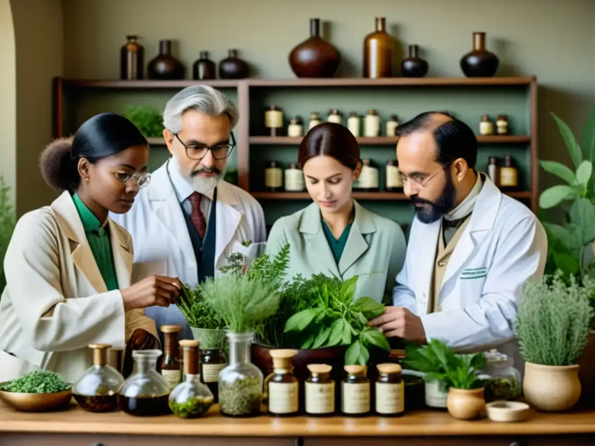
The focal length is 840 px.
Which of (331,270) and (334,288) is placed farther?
(331,270)

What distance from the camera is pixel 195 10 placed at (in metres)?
5.83

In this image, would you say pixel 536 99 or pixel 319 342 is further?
pixel 536 99

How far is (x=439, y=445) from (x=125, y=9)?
15.4 feet

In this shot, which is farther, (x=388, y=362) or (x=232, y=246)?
(x=232, y=246)

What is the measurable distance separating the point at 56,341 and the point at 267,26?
3.99m

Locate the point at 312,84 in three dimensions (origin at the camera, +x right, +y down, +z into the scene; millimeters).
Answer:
(98, -901, 5440)

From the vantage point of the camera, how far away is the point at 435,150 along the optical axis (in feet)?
8.56

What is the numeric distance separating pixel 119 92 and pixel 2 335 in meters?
3.71

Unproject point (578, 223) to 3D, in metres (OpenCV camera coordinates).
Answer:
(1.64, 0.00, 4.87)

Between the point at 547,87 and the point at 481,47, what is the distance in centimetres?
61

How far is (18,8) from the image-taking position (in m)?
5.03

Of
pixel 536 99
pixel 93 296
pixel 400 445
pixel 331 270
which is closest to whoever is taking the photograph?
pixel 400 445

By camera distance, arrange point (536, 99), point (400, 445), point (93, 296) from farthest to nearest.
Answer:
point (536, 99), point (93, 296), point (400, 445)

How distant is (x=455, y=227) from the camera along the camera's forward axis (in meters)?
2.75

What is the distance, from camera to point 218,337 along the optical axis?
84.0 inches

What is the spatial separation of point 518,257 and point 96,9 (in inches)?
168

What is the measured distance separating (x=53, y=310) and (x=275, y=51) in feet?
12.8

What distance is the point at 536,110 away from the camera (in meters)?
5.38

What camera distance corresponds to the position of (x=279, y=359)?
1931 millimetres

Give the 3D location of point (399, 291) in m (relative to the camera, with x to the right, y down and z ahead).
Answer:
(0.34, 0.23, 2.77)

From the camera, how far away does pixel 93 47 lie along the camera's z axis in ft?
19.2

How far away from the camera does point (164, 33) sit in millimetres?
5842
